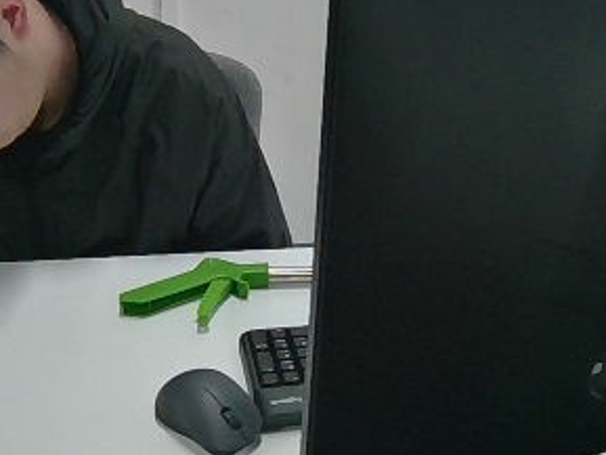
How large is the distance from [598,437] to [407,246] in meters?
0.216

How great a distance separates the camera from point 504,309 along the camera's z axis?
50.7 centimetres

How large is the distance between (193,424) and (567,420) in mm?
346

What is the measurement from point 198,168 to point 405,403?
0.605 meters

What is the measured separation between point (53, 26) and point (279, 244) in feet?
1.309

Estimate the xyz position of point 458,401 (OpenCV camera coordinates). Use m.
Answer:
(0.085, 0.096, 0.530)

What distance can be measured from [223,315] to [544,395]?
1.608 ft

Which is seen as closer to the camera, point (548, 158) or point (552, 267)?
point (548, 158)

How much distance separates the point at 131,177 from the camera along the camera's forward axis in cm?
104.9

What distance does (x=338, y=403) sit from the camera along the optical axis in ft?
1.653

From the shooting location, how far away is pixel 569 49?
17.48 inches

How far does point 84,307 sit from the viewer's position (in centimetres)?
100.6

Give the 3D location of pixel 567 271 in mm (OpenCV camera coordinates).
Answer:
(139, 23, 508)

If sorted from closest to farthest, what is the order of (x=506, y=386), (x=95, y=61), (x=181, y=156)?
(x=506, y=386)
(x=95, y=61)
(x=181, y=156)

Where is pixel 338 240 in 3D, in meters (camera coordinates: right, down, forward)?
(0.017, 0.006, 0.451)

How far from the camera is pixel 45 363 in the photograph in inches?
35.86

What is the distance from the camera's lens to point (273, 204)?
118.6cm

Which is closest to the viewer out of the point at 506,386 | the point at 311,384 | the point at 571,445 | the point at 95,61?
the point at 311,384

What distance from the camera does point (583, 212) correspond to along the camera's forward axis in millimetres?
493

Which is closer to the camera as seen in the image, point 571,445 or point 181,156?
point 571,445

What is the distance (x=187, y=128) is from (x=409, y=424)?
0.596 metres

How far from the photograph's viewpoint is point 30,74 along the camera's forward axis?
0.862m

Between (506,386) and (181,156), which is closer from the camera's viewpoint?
(506,386)
